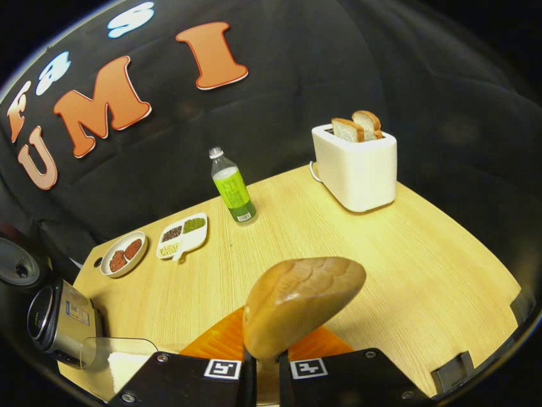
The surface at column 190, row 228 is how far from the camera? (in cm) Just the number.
52.7
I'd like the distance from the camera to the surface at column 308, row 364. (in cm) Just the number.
6.2
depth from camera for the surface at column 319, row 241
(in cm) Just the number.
37.0
